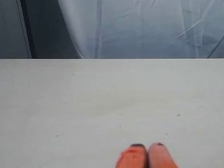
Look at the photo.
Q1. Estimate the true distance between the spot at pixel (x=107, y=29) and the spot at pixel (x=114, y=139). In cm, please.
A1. 39.1cm.

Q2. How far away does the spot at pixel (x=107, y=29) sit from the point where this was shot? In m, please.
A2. 0.785m.

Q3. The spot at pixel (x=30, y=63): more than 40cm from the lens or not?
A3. Yep.

